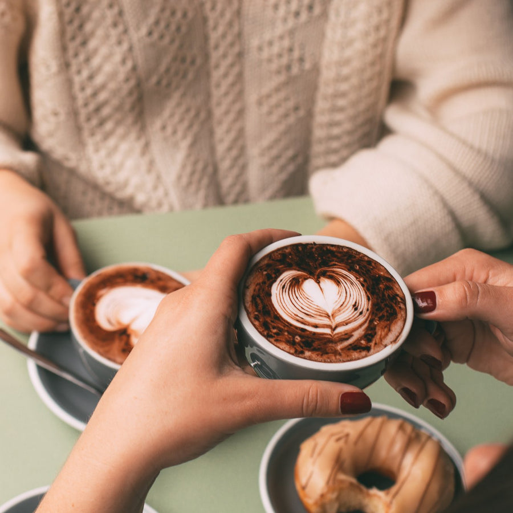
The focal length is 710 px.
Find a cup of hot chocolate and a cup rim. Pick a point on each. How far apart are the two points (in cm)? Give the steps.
Cup of hot chocolate: pixel (322, 310), depth ≈ 39.3 cm
Cup rim: pixel (313, 363), depth ≈ 36.1 cm
Gap across the image ≈ 2.5 cm
Depth gap = 39.3 - 36.1 = 3.2 cm
Straight-line distance = √(gap across the image² + depth gap²) = √(2.5² + 3.2²) = 4.1 cm
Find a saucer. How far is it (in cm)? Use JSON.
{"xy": [58, 386], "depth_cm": 51.2}
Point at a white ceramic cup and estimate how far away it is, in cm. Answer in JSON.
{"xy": [305, 367], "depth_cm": 35.8}
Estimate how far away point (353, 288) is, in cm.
40.1
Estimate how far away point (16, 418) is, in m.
0.492
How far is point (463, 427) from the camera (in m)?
0.484
